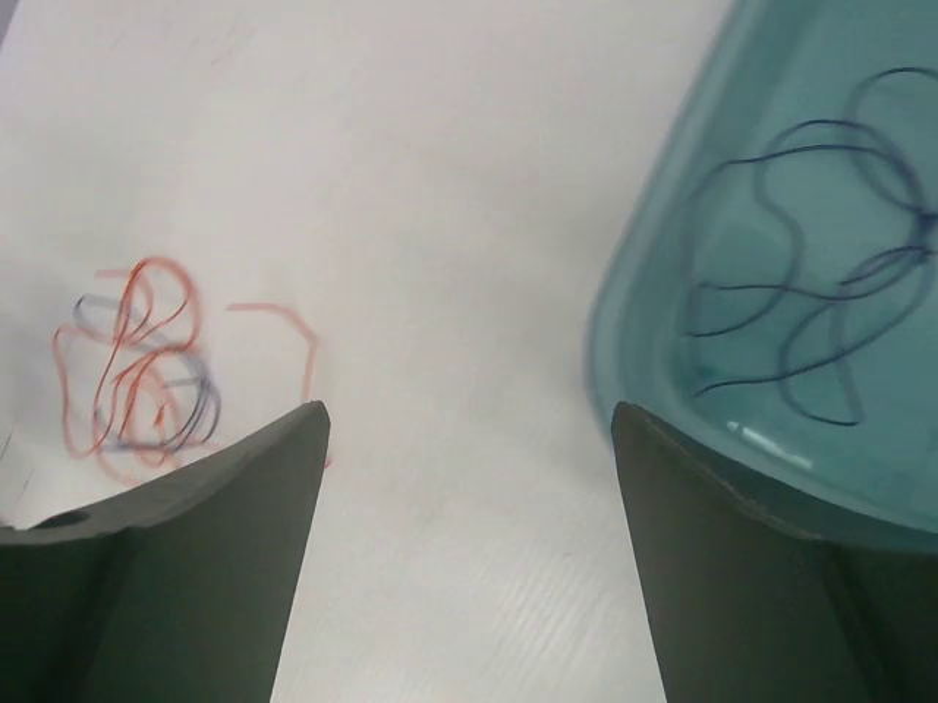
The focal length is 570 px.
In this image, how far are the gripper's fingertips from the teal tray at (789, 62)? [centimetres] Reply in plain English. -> The teal tray is 29.9 cm away.
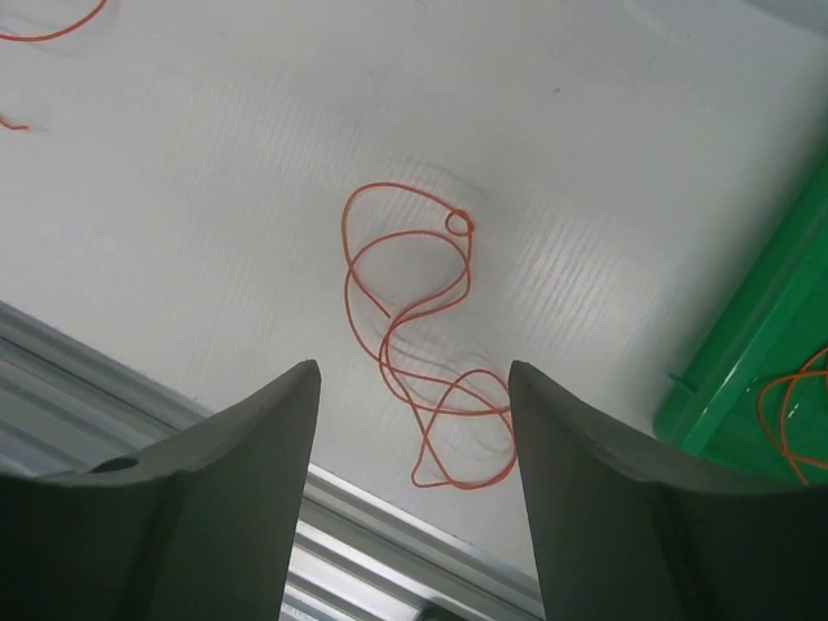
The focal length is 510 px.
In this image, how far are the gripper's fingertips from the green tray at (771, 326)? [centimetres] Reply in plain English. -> The green tray is 16.8 cm away.
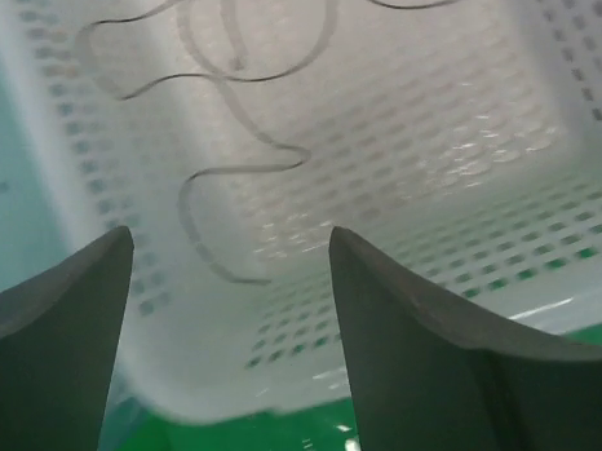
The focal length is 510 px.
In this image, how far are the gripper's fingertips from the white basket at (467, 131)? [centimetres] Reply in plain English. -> The white basket is 17.6 cm away.
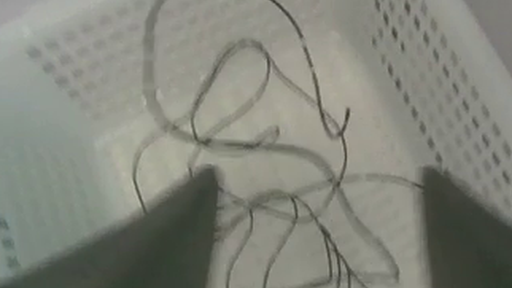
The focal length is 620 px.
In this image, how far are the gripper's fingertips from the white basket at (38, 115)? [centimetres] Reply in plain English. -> The white basket is 25.8 cm away.
